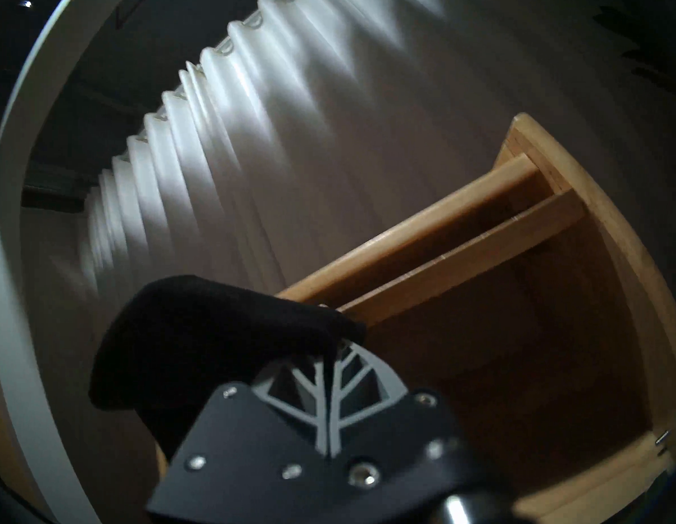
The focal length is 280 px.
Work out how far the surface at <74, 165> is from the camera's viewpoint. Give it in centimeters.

It's about 202.5 centimeters away.

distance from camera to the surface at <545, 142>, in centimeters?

Somewhere near 14.7 centimeters.

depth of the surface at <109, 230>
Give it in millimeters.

Around 1673 millimeters.

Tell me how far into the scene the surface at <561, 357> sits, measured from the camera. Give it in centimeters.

About 30.6 centimeters from the camera.

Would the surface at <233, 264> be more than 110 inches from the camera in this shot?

nope

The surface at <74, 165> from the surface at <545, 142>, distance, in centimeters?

Just about 324.7 centimeters.

